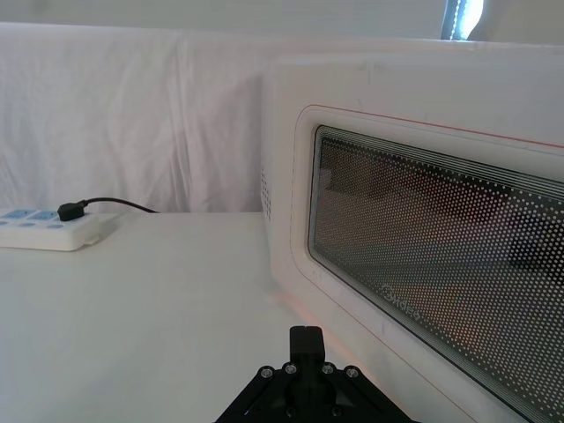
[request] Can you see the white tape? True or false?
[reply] false
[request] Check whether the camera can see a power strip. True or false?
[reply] true
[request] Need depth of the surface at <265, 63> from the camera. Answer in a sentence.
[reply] By my estimate, the surface at <265, 63> is 613 mm from the camera.
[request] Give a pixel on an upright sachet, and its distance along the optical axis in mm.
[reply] I can't answer that: there isn't an upright sachet in the photo.
